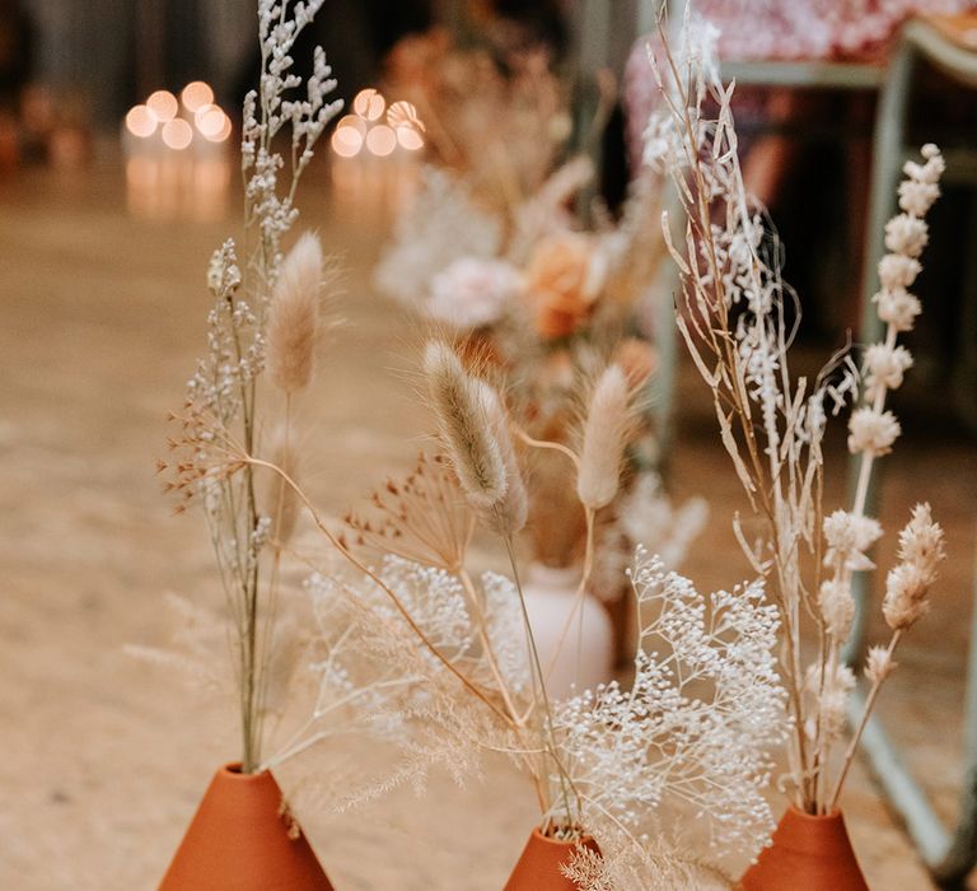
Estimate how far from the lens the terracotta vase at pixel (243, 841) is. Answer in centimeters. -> 69.2 centimeters.
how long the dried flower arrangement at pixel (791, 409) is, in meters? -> 0.251 meters.
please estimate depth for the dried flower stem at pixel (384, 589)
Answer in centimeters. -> 70.9 centimeters.
